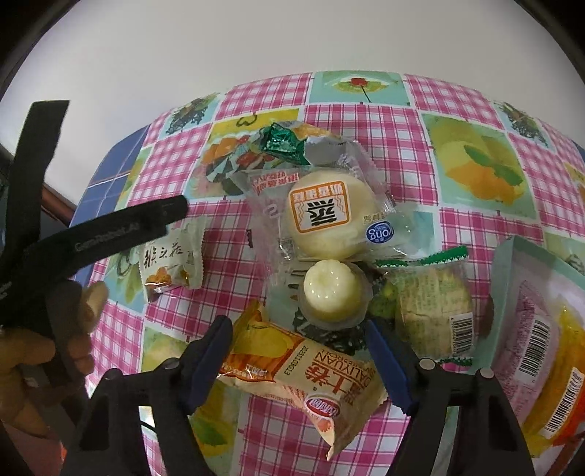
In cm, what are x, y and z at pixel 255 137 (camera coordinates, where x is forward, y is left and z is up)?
(21.4, 4.4, 12.8)

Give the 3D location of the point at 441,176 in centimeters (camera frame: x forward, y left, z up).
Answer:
(15.1, -12.2, 6.8)

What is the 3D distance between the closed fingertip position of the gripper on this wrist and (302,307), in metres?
0.02

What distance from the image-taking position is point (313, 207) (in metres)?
0.12

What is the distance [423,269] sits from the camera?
0.393ft

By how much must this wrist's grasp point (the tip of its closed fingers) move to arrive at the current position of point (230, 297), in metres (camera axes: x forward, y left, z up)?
(0.037, 0.051, 0.006)

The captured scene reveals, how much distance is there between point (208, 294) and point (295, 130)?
0.14 metres

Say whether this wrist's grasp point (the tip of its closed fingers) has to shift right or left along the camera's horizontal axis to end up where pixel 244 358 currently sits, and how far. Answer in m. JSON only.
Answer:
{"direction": "left", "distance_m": 0.028}

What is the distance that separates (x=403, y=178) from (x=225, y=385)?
212 millimetres

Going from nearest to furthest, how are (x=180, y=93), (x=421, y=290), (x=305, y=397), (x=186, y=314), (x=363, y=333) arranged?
(x=305, y=397), (x=421, y=290), (x=363, y=333), (x=186, y=314), (x=180, y=93)

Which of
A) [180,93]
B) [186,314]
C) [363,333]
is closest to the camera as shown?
[363,333]

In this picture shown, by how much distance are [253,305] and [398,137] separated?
0.624 feet

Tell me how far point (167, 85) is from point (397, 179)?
407 millimetres

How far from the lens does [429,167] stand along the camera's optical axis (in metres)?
0.16

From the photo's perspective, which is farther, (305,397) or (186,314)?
(186,314)

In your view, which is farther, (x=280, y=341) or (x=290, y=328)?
(x=290, y=328)

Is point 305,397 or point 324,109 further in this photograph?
point 324,109

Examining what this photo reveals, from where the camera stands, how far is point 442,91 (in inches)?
6.97

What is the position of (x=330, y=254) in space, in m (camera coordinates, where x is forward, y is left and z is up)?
(0.124, -0.019, 0.002)

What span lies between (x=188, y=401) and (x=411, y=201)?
0.593 feet

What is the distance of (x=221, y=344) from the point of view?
0.09 metres

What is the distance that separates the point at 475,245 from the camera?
130mm

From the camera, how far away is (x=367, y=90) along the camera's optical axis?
0.20 m

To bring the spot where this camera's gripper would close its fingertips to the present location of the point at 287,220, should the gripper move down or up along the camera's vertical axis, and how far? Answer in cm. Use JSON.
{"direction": "up", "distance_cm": 5.7}

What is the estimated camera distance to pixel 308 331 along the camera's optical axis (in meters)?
0.14

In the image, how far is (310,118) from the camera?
0.20 metres

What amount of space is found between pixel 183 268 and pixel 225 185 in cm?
9.0
